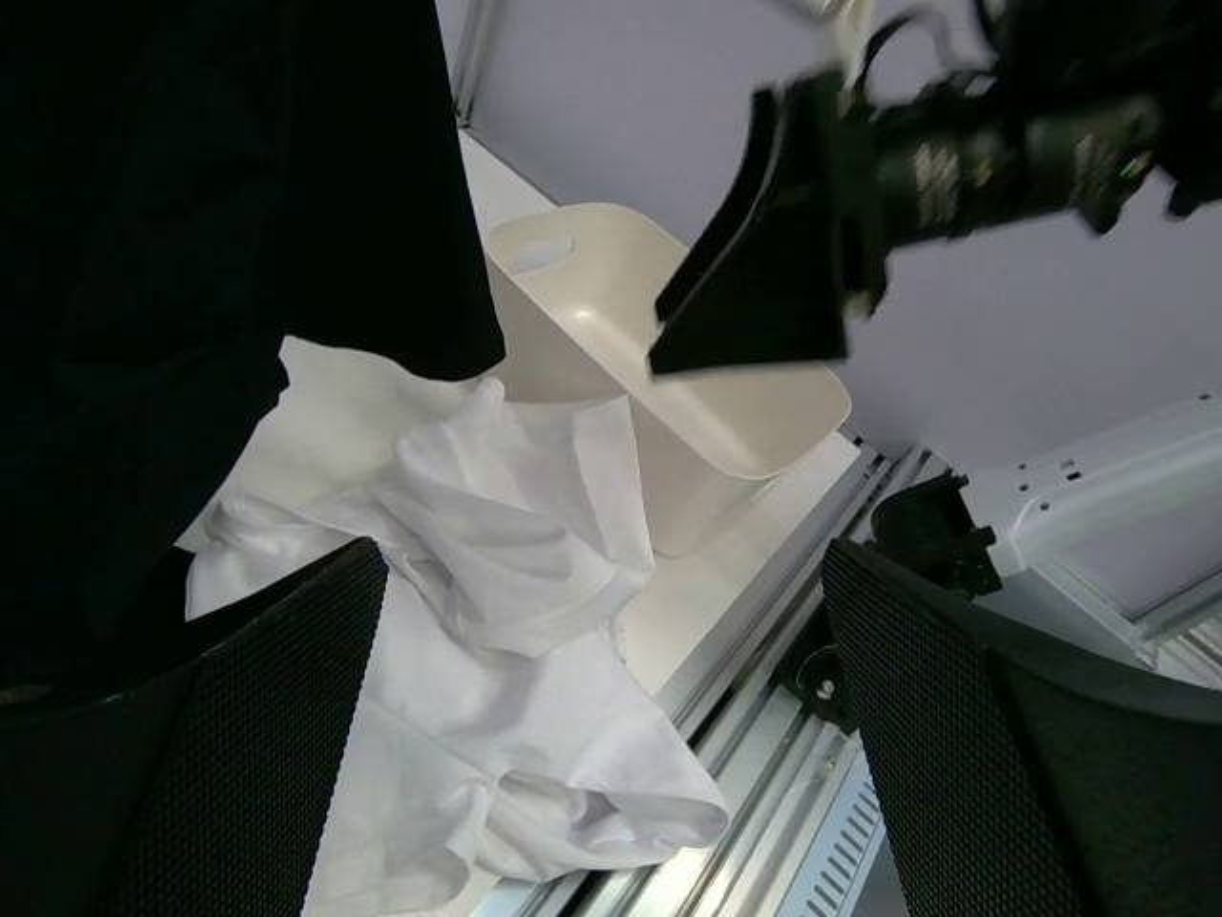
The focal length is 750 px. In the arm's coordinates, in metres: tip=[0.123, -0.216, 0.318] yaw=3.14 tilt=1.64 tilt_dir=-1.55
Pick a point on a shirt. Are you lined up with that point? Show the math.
Shirt: pixel (497, 574)
Spot straight below the gripper: below the image
Offset right in the image: about 0.023 m
Offset up in the image: about 0.159 m
Image right, in the arm's axes = (cos(yaw), sin(yaw)) = (cos(3.14), sin(3.14)) = (-1.000, 0.002)
Image up, in the arm's axes = (-sin(yaw), cos(yaw)) = (-0.002, -1.000)
Move = offset right * image right + offset up * image up = 0.023 * (-1.000, 0.002) + 0.159 * (-0.002, -1.000) = (-0.023, -0.159) m
Target = tip + move = (0.123, -0.216) + (-0.023, -0.159) = (0.100, -0.375) m
Length of the move = sqrt((-0.023)^2 + (-0.159)^2) = 0.161 m
Lined up (within 0.02 m)? 0.161 >= 0.02, so no
